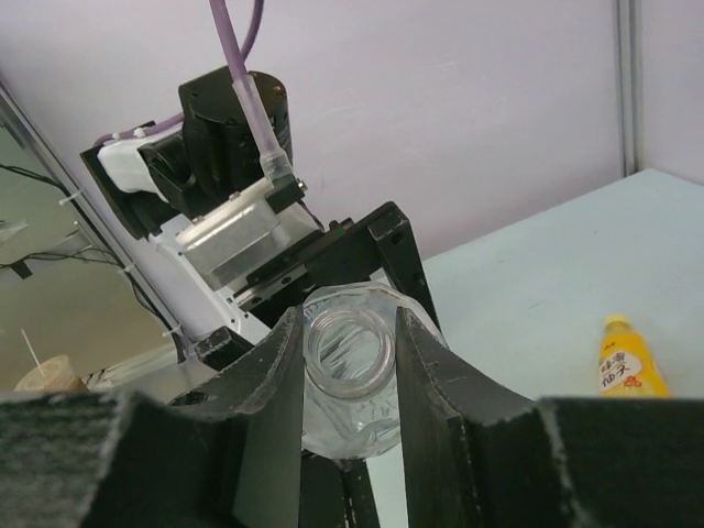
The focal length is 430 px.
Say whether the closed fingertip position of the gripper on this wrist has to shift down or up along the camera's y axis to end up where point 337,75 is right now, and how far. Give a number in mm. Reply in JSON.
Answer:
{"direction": "up", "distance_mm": 351}

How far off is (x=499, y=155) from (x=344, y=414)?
81.2 cm

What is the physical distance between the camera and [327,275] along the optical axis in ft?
0.821

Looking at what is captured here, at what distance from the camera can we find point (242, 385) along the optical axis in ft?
0.268

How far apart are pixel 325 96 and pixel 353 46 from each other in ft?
0.311

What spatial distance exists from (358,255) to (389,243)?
0.024 metres

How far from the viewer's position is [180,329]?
90.4 centimetres

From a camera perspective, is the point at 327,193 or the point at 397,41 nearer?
the point at 397,41

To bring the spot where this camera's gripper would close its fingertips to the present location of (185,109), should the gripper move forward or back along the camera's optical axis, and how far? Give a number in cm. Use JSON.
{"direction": "forward", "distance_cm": 10.1}

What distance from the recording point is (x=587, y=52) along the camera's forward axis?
79.1 centimetres

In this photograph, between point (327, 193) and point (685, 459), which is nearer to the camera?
point (685, 459)

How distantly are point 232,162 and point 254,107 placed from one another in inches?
1.70

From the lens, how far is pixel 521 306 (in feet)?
2.215

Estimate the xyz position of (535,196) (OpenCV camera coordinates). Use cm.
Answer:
(38.1, -15.0, 91.6)

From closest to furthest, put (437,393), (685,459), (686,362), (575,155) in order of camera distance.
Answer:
(685,459) < (437,393) < (686,362) < (575,155)

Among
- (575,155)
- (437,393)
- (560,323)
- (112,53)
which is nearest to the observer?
(437,393)

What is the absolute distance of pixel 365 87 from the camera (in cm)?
76.6

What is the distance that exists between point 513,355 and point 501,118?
47.4 cm

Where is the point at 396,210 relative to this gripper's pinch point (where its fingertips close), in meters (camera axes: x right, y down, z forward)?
(0.023, -0.048, 0.088)

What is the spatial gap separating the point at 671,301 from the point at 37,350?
111.2cm

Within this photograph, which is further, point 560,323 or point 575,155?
point 575,155

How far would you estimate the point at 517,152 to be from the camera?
0.864m

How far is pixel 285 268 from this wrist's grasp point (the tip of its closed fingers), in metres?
0.099

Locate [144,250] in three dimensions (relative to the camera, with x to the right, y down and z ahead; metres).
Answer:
(-0.405, -0.031, 0.818)

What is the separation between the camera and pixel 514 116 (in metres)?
0.829

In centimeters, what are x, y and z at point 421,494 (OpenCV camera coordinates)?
(1.4, 4.9, 9.2)

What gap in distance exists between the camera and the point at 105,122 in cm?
71.6
